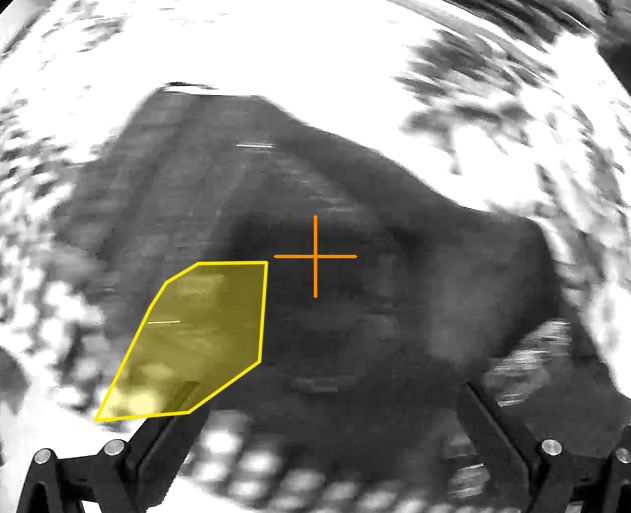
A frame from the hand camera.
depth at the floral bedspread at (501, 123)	8 in
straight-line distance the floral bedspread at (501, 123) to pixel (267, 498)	13 in
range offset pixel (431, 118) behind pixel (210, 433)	2 in
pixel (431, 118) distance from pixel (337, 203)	4 in
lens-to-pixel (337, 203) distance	6 in
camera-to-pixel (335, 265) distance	6 in
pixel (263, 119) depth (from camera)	7 in
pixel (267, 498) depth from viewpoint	5 in
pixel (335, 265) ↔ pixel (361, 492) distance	5 in
